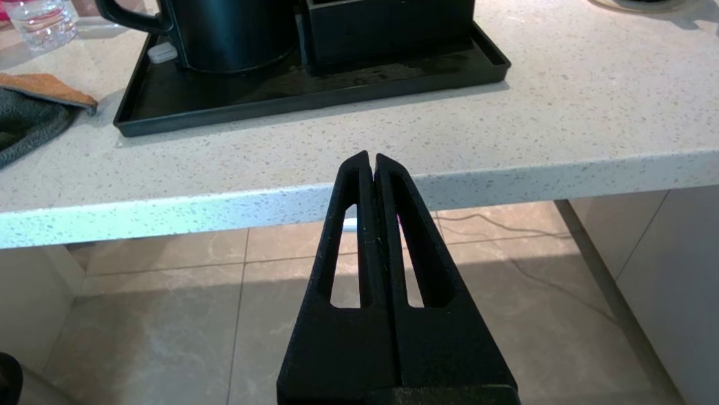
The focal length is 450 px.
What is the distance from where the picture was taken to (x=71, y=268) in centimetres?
130.8

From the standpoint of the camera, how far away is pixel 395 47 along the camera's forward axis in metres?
0.459

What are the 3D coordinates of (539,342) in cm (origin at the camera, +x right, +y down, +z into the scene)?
(44.9, 35.0, 115.1)

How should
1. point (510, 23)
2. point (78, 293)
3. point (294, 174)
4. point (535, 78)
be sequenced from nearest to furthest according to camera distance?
point (294, 174) → point (535, 78) → point (510, 23) → point (78, 293)

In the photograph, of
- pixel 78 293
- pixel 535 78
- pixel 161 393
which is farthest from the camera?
pixel 78 293

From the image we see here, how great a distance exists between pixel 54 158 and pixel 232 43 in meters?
0.194

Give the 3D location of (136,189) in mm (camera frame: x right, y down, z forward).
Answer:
(-174, -10, 337)

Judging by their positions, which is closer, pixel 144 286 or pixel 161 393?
pixel 161 393

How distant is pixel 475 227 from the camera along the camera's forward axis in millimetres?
1380

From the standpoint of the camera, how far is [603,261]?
4.174ft

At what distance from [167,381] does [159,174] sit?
0.974 metres

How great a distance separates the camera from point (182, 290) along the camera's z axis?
51.53 inches

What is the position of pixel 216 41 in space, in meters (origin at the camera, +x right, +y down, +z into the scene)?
(-0.140, -0.158, 0.423)

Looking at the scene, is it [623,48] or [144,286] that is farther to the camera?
[144,286]

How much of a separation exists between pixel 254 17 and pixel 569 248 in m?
1.181

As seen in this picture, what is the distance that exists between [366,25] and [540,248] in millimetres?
1072

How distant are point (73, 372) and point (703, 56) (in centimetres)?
142.5

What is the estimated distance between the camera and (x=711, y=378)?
0.903 meters

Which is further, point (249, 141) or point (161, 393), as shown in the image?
point (161, 393)

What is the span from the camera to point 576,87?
406 millimetres

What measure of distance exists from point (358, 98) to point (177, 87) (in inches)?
7.38

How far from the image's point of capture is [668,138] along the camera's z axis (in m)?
0.352

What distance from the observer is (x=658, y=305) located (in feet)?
3.350
